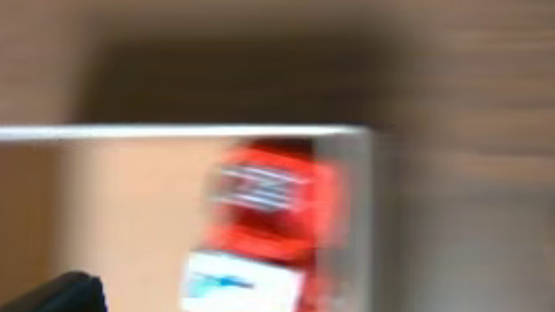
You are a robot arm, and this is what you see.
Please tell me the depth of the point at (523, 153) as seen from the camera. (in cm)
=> 33.2cm.
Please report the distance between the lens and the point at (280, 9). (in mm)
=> 370mm.
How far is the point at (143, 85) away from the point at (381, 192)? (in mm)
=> 149mm.
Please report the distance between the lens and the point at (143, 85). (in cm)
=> 39.1cm.
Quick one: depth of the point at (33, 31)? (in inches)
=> 16.2in.
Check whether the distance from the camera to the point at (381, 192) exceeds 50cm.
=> No.
